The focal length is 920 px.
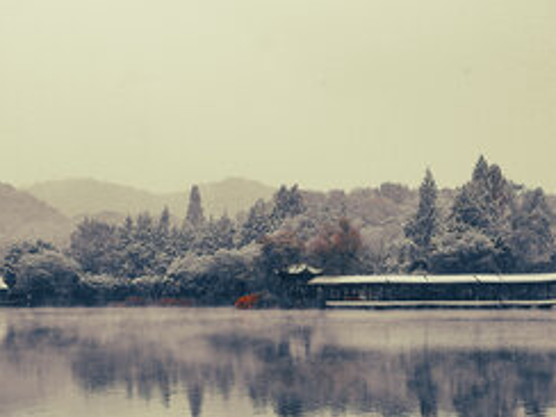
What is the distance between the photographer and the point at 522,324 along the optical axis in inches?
2768

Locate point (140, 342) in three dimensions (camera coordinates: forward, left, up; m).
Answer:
(51.35, 7.61, -7.51)

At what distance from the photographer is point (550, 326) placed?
66.5 metres

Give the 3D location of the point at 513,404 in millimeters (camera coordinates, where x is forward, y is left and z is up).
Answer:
(24649, -6453, -5358)

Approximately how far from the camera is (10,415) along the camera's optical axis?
24.2 m

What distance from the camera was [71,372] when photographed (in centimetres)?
3489

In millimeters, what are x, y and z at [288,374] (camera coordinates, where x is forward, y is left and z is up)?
(33339, -390, -6076)

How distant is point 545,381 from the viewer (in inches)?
1181

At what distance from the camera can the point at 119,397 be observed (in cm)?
2761

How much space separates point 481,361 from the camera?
37296 mm

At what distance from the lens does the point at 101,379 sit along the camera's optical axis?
32558mm

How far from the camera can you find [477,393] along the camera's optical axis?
89.0ft

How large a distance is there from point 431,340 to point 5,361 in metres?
23.3
